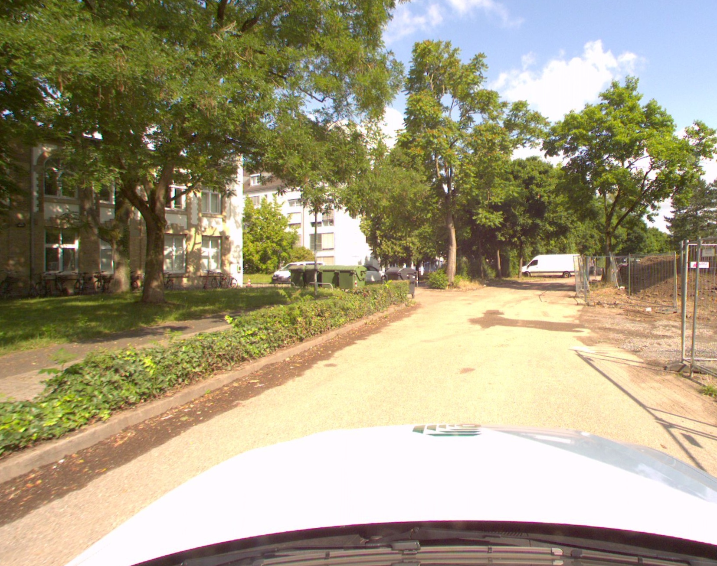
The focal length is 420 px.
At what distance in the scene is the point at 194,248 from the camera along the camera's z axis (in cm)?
2793

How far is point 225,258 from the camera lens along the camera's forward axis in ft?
96.0

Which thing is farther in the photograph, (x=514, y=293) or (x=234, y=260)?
(x=234, y=260)

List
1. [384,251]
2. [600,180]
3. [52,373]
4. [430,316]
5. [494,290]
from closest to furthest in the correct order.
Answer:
[52,373] < [430,316] < [600,180] < [494,290] < [384,251]

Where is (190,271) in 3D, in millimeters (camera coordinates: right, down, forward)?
(-9708, -733, 27862)

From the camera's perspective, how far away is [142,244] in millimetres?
26092

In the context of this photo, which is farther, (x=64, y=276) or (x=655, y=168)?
(x=64, y=276)

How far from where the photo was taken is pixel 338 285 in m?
23.6

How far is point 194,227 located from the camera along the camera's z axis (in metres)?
27.9

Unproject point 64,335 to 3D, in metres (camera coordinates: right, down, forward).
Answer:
(-5.39, 0.95, 9.32)

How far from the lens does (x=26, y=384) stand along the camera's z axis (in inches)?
236

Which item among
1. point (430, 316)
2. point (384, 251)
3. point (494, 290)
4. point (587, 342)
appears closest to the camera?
point (587, 342)

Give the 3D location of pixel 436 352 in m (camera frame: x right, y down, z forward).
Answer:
(1.51, 1.29, 7.84)

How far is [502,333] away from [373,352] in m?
3.74

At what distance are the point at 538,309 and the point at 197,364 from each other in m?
12.9

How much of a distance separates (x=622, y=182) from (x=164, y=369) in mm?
22204

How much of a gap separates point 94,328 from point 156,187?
4577mm

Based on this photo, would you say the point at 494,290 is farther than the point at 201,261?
No

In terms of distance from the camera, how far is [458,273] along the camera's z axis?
89.9 feet

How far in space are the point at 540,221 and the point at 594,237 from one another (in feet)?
125

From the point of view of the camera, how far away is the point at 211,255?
28.9 metres

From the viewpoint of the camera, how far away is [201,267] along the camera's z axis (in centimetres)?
2821

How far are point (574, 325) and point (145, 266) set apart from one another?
2325 cm
